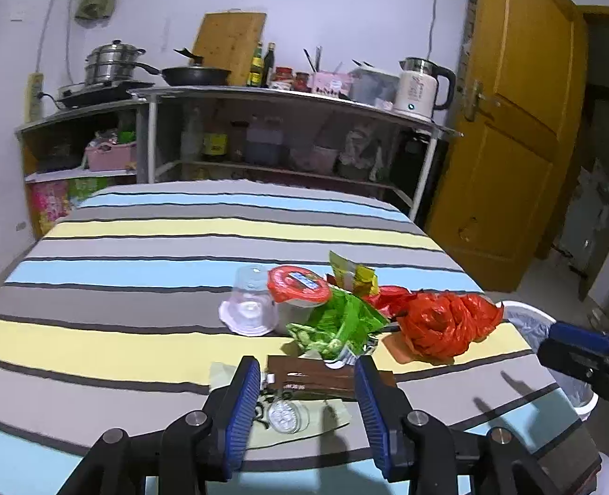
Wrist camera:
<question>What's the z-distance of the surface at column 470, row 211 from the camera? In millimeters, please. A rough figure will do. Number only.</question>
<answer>1154</answer>
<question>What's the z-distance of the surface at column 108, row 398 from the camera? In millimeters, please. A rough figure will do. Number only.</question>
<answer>131</answer>
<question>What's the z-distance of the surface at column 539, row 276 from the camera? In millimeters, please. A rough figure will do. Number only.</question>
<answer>1821</answer>
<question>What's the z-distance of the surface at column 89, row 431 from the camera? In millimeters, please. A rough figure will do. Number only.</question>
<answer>106</answer>
